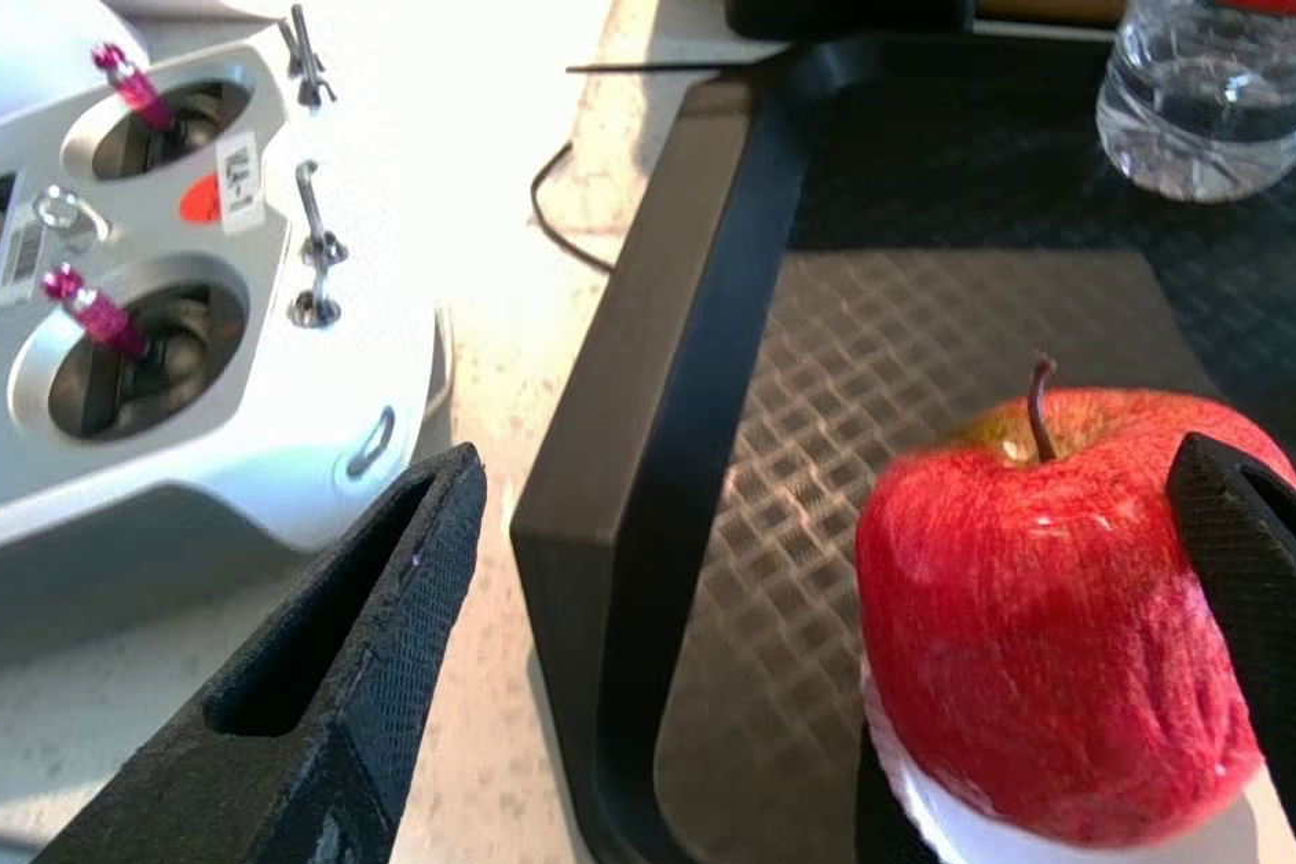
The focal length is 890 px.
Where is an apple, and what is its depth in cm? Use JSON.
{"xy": [1043, 641], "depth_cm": 13.4}
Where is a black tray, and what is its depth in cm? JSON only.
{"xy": [896, 231], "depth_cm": 28.5}
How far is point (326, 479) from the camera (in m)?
0.20
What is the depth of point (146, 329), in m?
0.21
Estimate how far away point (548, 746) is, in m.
0.20
